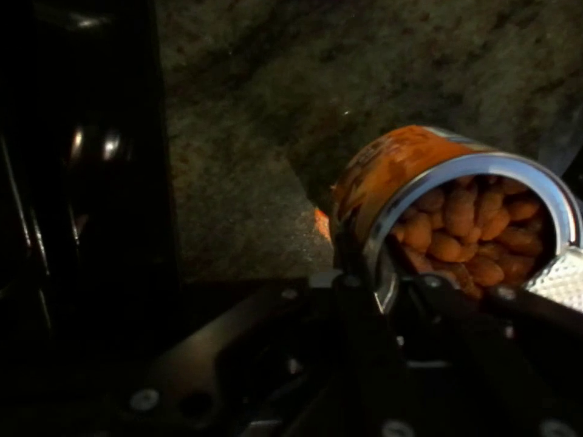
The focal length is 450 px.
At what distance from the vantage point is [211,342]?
0.10 meters

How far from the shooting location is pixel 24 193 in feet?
0.70

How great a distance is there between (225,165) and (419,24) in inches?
4.83

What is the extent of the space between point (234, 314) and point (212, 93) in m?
0.15

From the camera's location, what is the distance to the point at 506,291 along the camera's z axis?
122 millimetres

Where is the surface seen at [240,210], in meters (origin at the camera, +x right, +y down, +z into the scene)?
(-0.029, -0.004, 0.254)

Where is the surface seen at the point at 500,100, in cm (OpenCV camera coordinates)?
(11.2, -6.4, 24.2)

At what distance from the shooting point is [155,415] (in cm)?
7.9

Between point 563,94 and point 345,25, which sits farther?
point 563,94

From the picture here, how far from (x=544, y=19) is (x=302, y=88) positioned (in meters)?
0.13

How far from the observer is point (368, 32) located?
22.4cm

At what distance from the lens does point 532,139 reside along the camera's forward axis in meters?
0.25

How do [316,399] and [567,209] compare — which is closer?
[316,399]

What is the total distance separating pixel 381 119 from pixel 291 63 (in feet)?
0.19

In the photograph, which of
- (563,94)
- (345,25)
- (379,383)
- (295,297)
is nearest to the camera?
(379,383)

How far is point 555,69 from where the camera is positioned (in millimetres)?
238

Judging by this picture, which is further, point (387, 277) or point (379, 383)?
point (387, 277)

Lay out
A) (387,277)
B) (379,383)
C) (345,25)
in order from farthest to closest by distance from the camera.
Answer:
(345,25), (387,277), (379,383)

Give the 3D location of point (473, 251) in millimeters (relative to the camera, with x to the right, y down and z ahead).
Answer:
(71, 13, 176)

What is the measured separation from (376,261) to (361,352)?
68mm

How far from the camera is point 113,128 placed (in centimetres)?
22.8

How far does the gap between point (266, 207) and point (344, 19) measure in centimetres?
10.6

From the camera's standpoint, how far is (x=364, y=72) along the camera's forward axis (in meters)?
0.23
